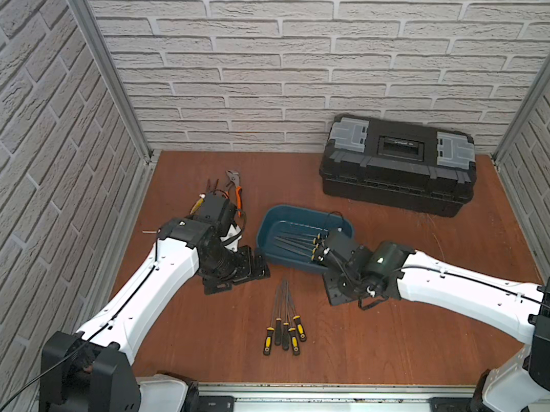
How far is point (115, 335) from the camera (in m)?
0.43
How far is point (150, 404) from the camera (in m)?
0.54
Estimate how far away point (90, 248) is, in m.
0.96
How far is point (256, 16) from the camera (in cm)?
91.6
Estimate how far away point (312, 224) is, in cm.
104.9
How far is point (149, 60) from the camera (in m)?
1.01
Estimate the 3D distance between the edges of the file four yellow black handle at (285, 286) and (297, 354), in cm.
16.2
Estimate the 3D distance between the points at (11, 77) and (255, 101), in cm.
58.7
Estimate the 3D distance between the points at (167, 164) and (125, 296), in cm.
79.6
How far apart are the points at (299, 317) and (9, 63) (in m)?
0.78
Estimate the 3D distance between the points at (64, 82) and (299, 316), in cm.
76.7
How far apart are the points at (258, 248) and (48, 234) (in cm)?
45.9
